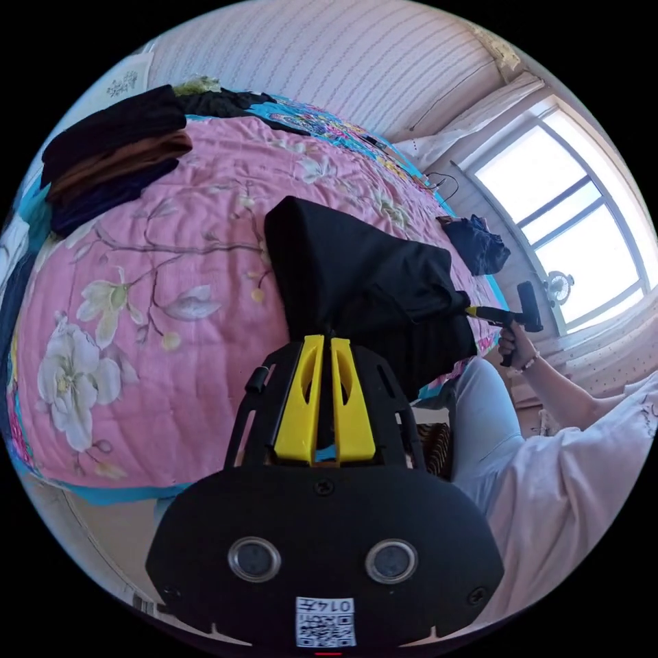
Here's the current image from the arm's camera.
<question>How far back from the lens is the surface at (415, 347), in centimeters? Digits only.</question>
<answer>27.8</answer>
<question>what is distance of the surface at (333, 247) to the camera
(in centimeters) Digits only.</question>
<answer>22.1</answer>
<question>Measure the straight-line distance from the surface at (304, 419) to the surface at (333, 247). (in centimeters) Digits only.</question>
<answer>20.6</answer>
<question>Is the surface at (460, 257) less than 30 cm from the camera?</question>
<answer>No.</answer>
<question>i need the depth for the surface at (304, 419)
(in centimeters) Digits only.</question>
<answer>7.1</answer>
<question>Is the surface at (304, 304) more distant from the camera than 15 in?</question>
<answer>No.</answer>
